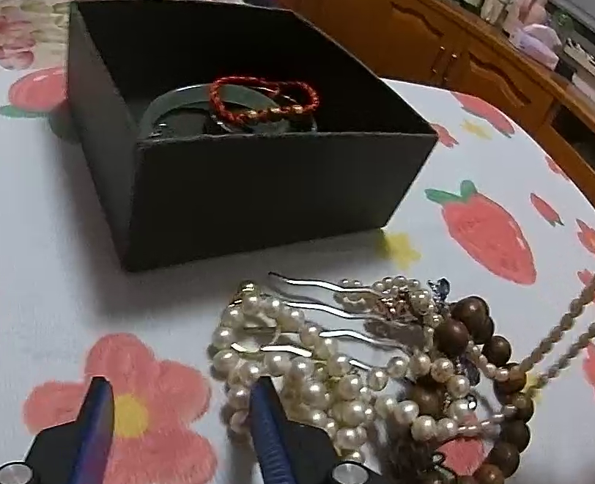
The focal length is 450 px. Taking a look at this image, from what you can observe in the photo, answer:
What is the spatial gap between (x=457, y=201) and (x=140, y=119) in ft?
0.628

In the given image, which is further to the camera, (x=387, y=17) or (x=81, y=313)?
(x=387, y=17)

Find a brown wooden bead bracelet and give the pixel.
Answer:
[478,336]

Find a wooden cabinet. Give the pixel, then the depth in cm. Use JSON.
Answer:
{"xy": [404, 6], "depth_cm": 146.4}

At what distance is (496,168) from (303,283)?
237 millimetres

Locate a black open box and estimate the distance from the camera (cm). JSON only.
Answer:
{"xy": [258, 190], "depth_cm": 14.9}

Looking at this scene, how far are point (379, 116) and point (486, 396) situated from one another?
132 mm

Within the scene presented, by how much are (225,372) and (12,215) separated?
0.102m

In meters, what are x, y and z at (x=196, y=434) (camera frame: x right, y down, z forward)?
(-0.028, 0.056, 0.121)

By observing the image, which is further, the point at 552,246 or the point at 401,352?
the point at 552,246

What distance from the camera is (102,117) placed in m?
0.141

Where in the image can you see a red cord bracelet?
(261, 102)

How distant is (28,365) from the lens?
0.114m

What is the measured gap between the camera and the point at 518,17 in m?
1.326

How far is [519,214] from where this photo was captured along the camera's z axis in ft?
0.977

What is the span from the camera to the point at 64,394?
0.371 ft

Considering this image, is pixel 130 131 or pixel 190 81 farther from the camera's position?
pixel 190 81

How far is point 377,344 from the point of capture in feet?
0.556

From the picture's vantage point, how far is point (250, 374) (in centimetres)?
13.3

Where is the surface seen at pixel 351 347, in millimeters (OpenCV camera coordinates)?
(21, 38, 164)

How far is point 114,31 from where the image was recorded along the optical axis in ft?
0.630
